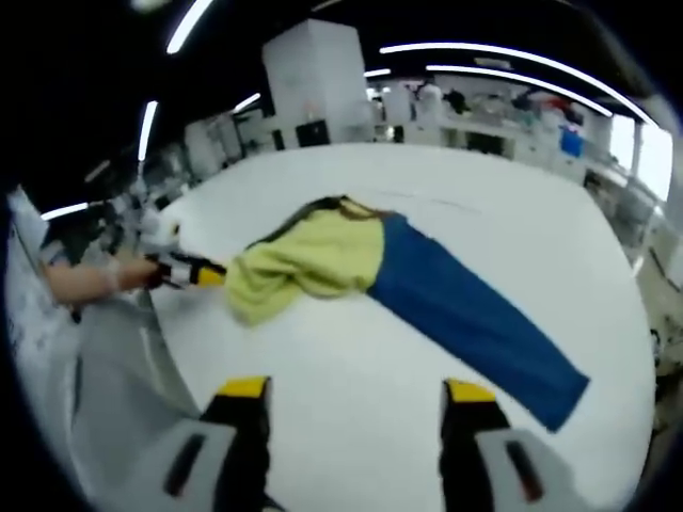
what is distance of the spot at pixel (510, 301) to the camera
roughly 241 mm
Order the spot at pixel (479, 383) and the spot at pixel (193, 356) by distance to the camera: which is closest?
the spot at pixel (479, 383)
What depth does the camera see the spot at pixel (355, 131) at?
roughly 2619 mm
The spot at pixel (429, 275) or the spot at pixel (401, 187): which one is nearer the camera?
the spot at pixel (429, 275)
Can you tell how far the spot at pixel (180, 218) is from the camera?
roughly 787 mm
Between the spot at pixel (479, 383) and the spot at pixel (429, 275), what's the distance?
roughly 161 mm
